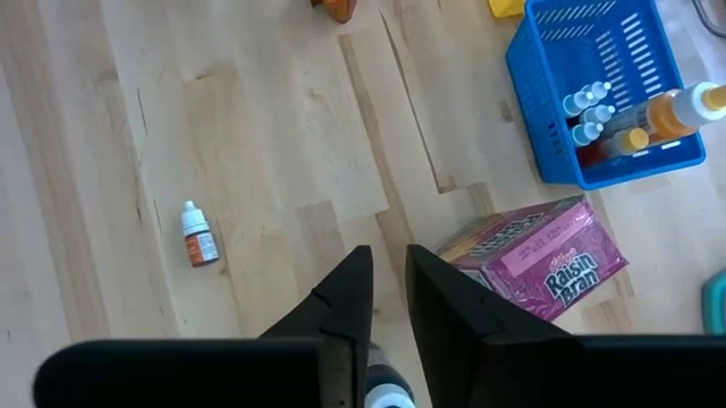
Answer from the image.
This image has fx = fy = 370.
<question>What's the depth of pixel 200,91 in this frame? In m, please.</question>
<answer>0.293 m</answer>
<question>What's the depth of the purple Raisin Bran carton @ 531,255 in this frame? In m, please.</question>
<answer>0.179 m</answer>
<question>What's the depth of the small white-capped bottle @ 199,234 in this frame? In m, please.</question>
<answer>0.261 m</answer>
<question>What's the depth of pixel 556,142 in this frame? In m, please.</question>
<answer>0.283 m</answer>
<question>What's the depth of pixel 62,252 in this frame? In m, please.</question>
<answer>0.263 m</answer>
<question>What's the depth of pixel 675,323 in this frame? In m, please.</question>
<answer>0.319 m</answer>
